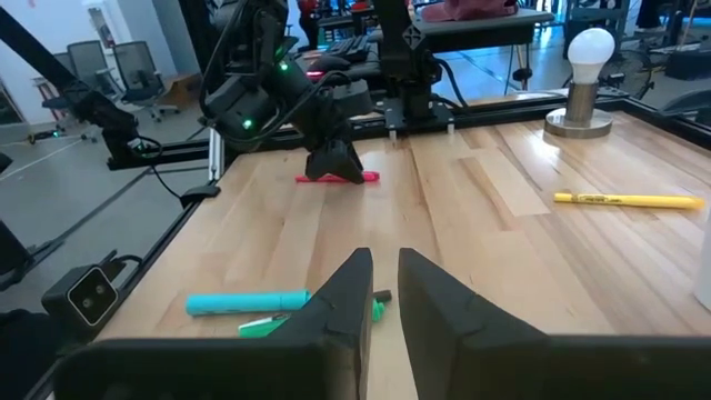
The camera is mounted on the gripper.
Q: The yellow marker sits on which side of the fingers, left or right?
A: right
Q: What's the along-axis gap between the gripper tips and the yellow marker?
A: around 10.3 inches
